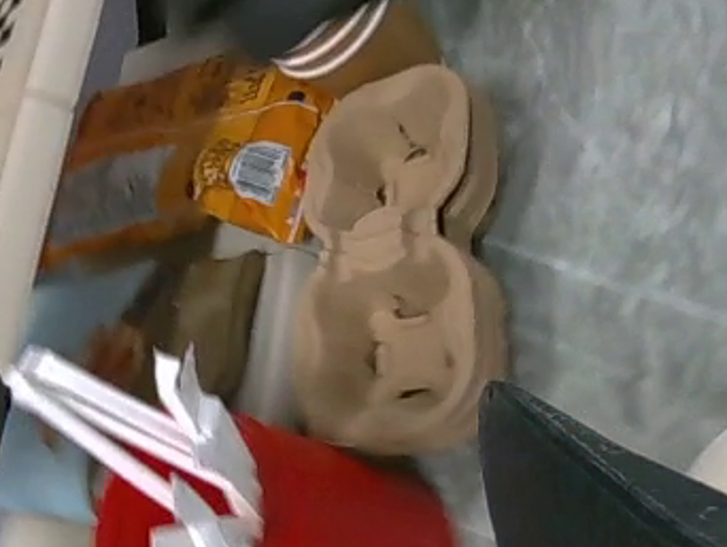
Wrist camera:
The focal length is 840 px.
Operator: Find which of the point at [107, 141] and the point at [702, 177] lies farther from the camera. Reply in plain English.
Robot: Looks like the point at [107, 141].
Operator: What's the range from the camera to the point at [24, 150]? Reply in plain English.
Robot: The depth is 15.0 inches.
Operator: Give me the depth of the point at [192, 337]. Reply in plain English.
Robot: About 20.7 inches from the camera.
